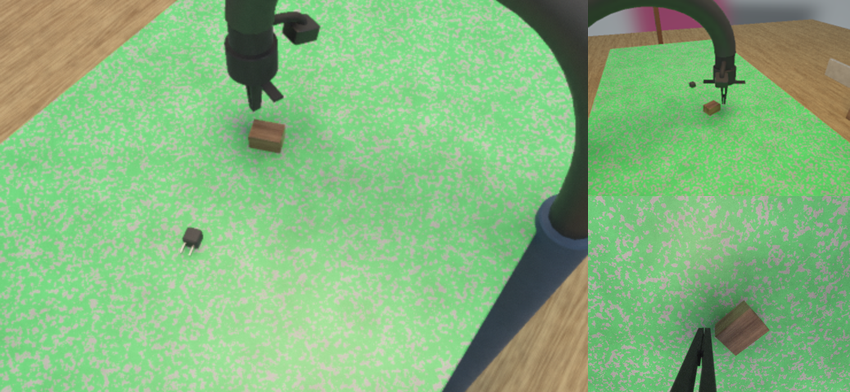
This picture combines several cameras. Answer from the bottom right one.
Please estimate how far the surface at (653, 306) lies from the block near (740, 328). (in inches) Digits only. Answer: 4.2
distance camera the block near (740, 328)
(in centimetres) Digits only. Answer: 13.3
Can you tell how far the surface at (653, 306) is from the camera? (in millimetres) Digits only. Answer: 153
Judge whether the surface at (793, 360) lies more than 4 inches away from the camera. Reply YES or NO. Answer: YES
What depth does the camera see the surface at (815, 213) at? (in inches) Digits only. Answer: 5.2
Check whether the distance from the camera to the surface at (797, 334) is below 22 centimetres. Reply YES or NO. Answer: YES
